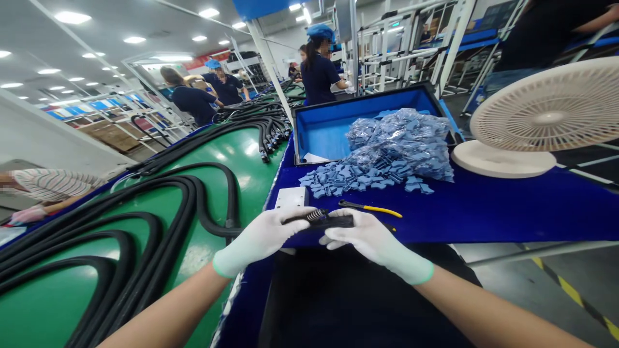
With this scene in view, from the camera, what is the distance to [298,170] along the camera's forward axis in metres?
0.62

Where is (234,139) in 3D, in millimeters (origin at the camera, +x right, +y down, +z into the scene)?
(-1262, -715, 2400)

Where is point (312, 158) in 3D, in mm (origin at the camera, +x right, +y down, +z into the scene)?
(-7, -108, 802)

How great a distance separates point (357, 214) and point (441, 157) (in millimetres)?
332

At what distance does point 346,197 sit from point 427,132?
0.34 m

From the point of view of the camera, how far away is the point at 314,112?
81.2cm

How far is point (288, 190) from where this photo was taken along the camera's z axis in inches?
19.11

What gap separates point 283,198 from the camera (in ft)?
1.50

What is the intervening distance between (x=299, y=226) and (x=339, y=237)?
76 millimetres

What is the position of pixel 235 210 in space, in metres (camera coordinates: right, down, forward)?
(-0.299, 0.185, 0.577)

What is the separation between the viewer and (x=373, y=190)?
0.48 metres

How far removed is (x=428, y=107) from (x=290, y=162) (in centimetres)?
68.6

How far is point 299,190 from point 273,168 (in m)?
0.44

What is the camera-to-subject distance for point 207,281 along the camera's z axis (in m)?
0.21

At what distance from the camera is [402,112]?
451 millimetres

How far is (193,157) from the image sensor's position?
1.76 m

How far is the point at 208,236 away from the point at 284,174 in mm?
414

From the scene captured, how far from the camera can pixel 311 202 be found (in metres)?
0.48
